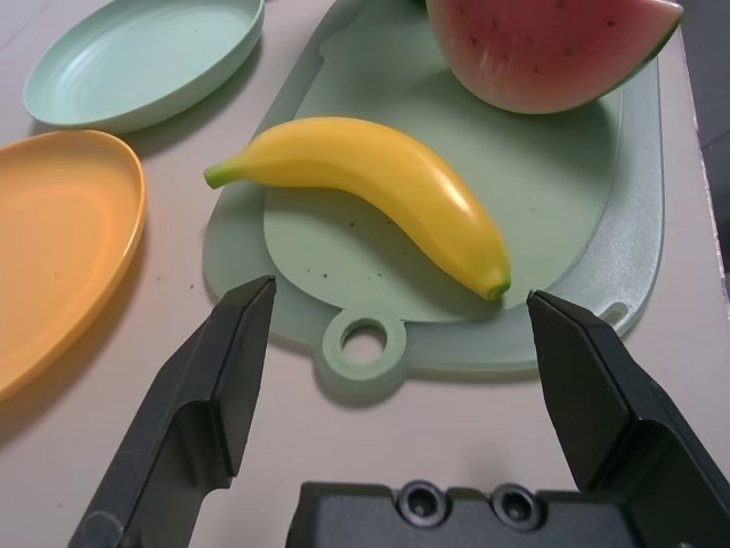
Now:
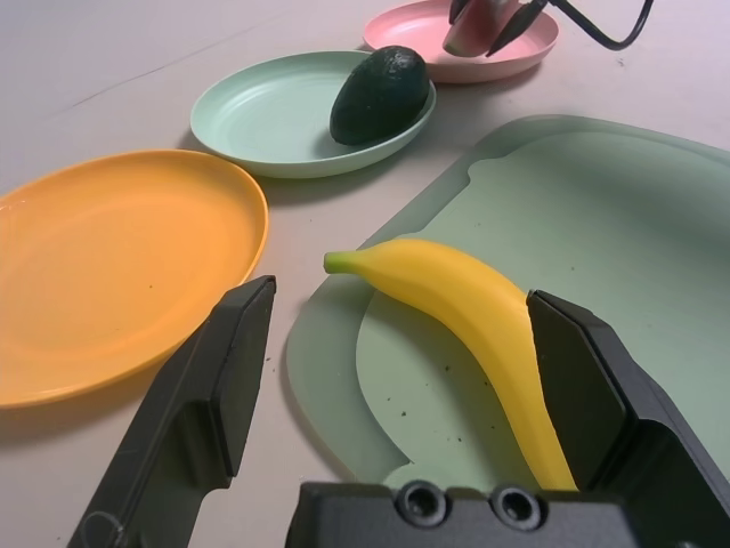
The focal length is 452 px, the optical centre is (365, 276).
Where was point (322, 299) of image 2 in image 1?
[219, 216]
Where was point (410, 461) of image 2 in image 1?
[341, 309]
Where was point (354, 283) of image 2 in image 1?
[244, 189]
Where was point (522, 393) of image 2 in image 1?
[412, 207]
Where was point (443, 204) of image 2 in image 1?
[306, 90]
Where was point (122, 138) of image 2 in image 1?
out of view
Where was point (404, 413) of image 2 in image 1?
[325, 275]
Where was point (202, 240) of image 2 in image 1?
[88, 213]
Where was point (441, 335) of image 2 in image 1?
[338, 198]
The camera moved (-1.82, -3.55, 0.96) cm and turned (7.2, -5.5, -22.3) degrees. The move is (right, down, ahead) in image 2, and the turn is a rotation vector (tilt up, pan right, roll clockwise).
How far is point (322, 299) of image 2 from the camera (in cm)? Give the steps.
Same point in image 1: (219, 216)
Lens distortion: small
Corrected for the turn = (219, 216) rotated by (-7.2, 5.5, 22.3) degrees = (288, 232)
Disparity in y = 232 - 299 = -67 px
Pixels from centre = 232 - 276 = -44 px
Depth = (focal length × move down - pixels from centre × move ahead) / disparity = (452 × (-3.55) - (-44) × 0.96) / (-67) = (-1604.6 - (-42.24)) / (-67) = -1562.36 / (-67) = 23.3 cm
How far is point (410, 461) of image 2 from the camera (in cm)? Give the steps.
Same point in image 1: (341, 309)
Lens distortion: small
Corrected for the turn = (341, 309) rotated by (-7.2, 5.5, 22.3) degrees = (361, 362)
Disparity in y = 362 - 461 = -99 px
Pixels from centre = 362 - 276 = 86 px
Depth = (focal length × move down - pixels from centre × move ahead) / disparity = (452 × (-3.55) - 86 × 0.96) / (-99) = (-1604.6 - 82.56) / (-99) = -1687.16 / (-99) = 17.0 cm
